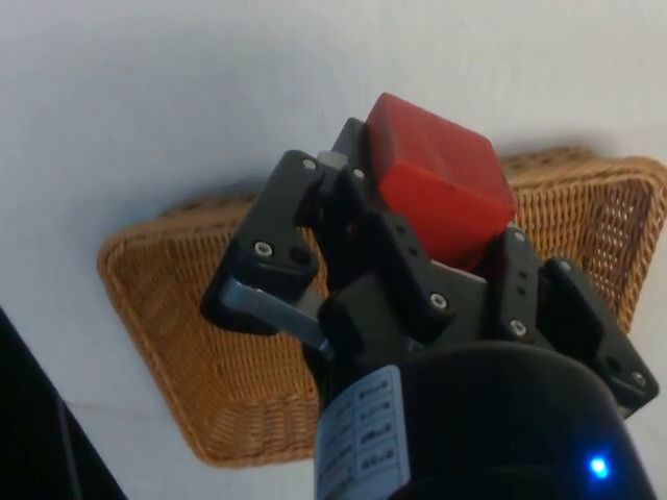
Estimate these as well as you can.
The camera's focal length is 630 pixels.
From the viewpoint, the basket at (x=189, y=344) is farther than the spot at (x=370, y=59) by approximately 13.1 cm.
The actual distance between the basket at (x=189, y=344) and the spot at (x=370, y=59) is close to 28.4 cm.
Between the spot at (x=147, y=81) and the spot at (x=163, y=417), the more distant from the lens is the spot at (x=163, y=417).
